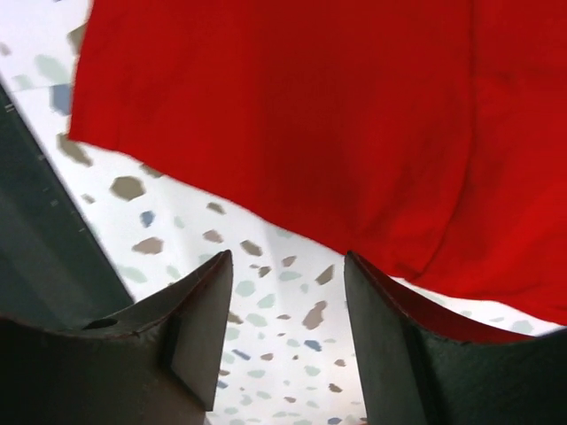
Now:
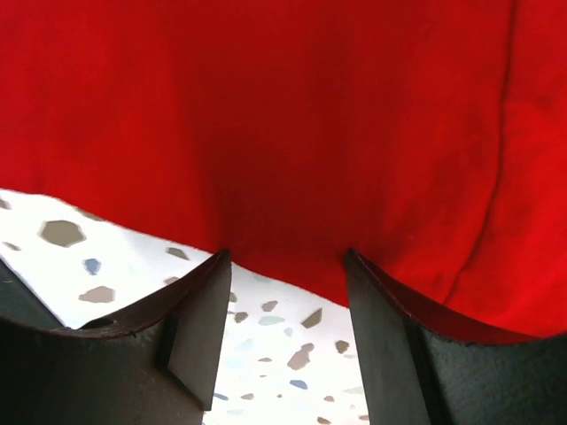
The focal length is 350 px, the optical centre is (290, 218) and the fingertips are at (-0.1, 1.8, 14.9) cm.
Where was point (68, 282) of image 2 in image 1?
[126, 234]
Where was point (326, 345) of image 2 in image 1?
[338, 304]
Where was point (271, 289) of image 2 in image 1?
[291, 244]
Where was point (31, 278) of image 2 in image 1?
[99, 229]
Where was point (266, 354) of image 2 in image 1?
[284, 311]
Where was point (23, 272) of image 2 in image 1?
[94, 223]
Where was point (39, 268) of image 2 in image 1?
[106, 220]
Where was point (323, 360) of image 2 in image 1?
[335, 320]
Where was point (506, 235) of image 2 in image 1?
[482, 187]
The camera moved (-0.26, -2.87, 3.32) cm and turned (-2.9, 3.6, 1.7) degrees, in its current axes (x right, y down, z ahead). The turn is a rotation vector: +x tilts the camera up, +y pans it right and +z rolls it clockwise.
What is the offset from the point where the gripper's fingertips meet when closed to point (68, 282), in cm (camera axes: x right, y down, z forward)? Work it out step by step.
Same point in image 1: (126, 234)
Lens distortion: small
With the camera's turn undone = (126, 234) rotated by (2.9, -3.6, -1.7) degrees = (99, 222)
Parallax in y = 222 - 282 = -60 px
Pixels from centre = 222 - 218 = 4 px
Depth = (focal length * move down - pixels from centre * move ahead) / parallax = (350 * (-2.87) - 4 * 3.32) / (-60) = (-1004.5 - 13.28) / (-60) = -1017.78 / (-60) = 17.0 cm
Right of the camera ~ -10.9 cm
Down from the camera ~ 3.2 cm
Offset = (right, down, depth) - fingertips = (-10.9, 3.2, 17.0) - (-0.1, 1.8, 14.9) = (-10.8, 1.4, 2.1) cm
If I closed now, would that point be between the fingertips? no
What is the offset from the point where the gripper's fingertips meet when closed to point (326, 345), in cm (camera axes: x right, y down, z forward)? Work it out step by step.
Same point in image 1: (338, 304)
Lens distortion: small
With the camera's turn undone = (338, 304) rotated by (2.9, -3.6, -1.7) degrees = (318, 284)
Parallax in y = 284 - 345 = -61 px
Pixels from centre = 284 - 218 = 66 px
Depth = (focal length * move down - pixels from centre * move ahead) / parallax = (350 * (-2.87) - 66 * 3.32) / (-61) = (-1004.5 - 219.12) / (-61) = -1223.62 / (-61) = 20.1 cm
Right of the camera = (x - centre x) * depth / focal length = (326 - 290) * 20.1 / 350 = 2.1 cm
Down from the camera = (y - centre y) * depth / focal length = (345 - 218) * 20.1 / 350 = 7.3 cm
Offset = (right, down, depth) - fingertips = (2.1, 7.3, 20.1) - (-0.1, 1.8, 14.9) = (2.2, 5.5, 5.2) cm
If I closed now, would that point be between the fingertips? no
